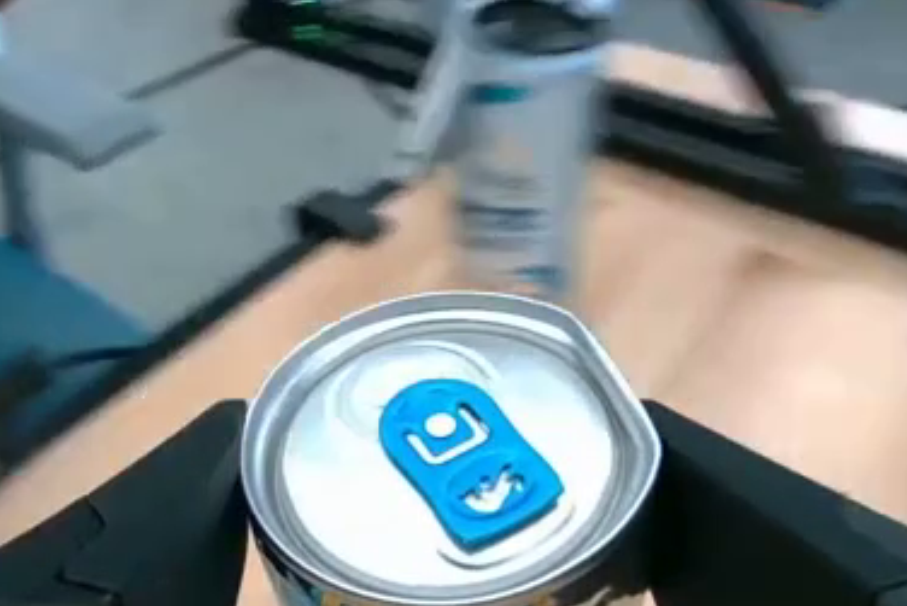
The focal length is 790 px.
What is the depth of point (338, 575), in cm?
8.5
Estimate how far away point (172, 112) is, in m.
2.293
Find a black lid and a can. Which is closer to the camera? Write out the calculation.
Black lid: pixel (531, 27), depth ≈ 30.4 cm
Can: pixel (452, 457), depth ≈ 9.3 cm
Compare the depths: 9.3 < 30.4
Closer: can
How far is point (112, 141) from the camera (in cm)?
69.2
